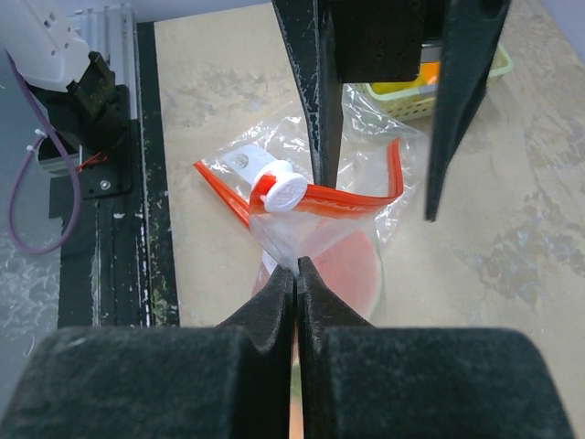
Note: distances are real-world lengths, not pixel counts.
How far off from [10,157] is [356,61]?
1.917ft

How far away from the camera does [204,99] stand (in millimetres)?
580

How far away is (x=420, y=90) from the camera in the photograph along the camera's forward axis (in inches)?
18.58

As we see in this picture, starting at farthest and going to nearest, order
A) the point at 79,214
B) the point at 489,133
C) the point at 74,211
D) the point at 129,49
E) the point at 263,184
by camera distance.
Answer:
1. the point at 129,49
2. the point at 489,133
3. the point at 79,214
4. the point at 74,211
5. the point at 263,184

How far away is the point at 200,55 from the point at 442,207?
18.62 inches

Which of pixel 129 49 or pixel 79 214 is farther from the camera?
pixel 129 49

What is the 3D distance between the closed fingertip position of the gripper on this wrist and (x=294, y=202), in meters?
0.034

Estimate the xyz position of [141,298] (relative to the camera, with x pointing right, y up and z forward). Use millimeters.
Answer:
(-201, -95, 455)

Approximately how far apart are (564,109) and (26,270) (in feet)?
2.685

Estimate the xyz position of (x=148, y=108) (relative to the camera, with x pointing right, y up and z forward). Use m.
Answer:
(-0.244, 0.188, 0.578)

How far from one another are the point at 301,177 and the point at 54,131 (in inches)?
18.96

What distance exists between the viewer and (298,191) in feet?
0.395

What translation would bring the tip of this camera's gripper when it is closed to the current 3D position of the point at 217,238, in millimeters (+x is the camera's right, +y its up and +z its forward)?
(-110, -3, 338)

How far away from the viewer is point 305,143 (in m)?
0.529

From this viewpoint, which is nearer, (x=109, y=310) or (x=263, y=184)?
(x=263, y=184)

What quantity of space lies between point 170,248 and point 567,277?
20.52 inches

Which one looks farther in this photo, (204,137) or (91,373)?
(204,137)

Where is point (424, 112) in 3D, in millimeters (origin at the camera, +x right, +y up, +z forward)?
(192, 169, 544)

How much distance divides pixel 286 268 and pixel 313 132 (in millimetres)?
59

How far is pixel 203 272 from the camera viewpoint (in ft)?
1.541

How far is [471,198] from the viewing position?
501 millimetres

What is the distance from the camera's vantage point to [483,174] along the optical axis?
1.693ft

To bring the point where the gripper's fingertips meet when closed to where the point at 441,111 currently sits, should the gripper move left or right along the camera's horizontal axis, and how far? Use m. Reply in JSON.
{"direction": "right", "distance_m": 0.055}

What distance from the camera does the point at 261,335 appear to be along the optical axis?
0.237 ft

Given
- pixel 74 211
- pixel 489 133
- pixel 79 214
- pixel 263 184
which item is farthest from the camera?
pixel 489 133

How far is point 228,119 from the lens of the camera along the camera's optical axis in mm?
563

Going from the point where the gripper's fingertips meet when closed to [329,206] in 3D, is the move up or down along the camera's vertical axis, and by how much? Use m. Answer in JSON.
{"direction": "up", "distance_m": 0.023}
